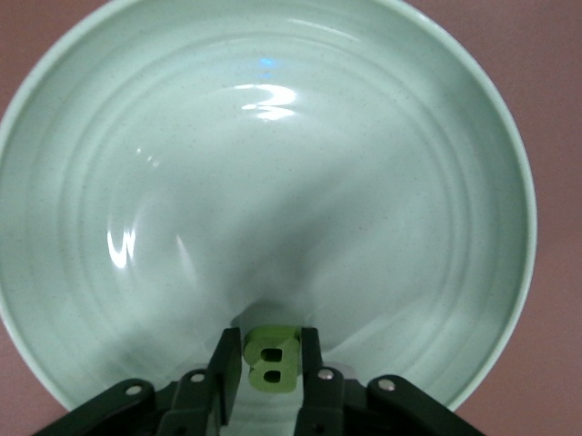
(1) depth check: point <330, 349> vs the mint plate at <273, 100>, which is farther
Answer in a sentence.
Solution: My answer is point <330, 349>.
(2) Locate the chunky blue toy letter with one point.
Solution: I can't see the chunky blue toy letter here.
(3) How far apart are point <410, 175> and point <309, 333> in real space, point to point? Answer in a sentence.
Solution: My estimate is 3.1 inches.
